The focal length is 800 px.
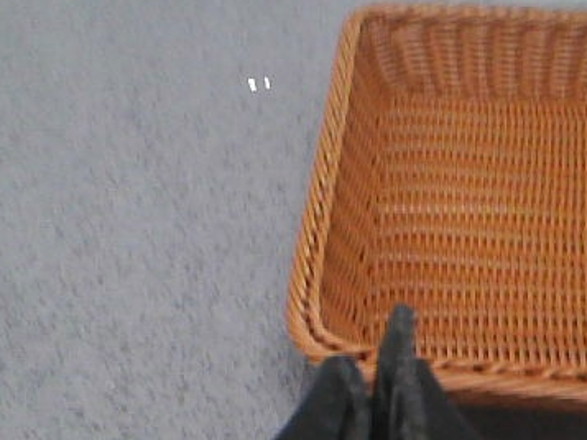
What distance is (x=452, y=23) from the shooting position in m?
0.57

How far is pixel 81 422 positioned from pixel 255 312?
104 millimetres

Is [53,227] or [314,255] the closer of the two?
[314,255]

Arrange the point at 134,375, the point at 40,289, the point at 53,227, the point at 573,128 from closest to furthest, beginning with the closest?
the point at 134,375 < the point at 40,289 < the point at 53,227 < the point at 573,128

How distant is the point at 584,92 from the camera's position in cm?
57.8

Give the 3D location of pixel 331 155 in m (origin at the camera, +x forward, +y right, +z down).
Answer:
(0.448, 0.021, -0.036)

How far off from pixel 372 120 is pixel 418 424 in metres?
0.46

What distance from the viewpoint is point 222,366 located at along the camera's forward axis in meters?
0.42

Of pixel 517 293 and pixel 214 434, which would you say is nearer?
pixel 214 434

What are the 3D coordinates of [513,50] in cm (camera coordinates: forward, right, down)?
(57.2, 15.9, -12.3)

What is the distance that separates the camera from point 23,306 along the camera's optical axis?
0.46m

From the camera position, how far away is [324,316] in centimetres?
36.4

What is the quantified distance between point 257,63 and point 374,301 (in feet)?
0.94

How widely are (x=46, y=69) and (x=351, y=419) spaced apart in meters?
0.60

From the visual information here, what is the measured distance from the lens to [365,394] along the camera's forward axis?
0.11 m

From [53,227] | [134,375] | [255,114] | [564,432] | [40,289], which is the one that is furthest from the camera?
[255,114]

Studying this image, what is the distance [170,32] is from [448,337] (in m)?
0.40

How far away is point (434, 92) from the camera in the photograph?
591 mm

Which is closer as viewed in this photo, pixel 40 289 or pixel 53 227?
pixel 40 289

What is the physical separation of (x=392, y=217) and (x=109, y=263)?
168 mm

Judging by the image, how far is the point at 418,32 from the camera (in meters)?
0.57

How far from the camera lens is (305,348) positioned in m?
0.34

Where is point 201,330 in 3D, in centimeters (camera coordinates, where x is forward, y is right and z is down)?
(44.2, -4.9, 6.0)
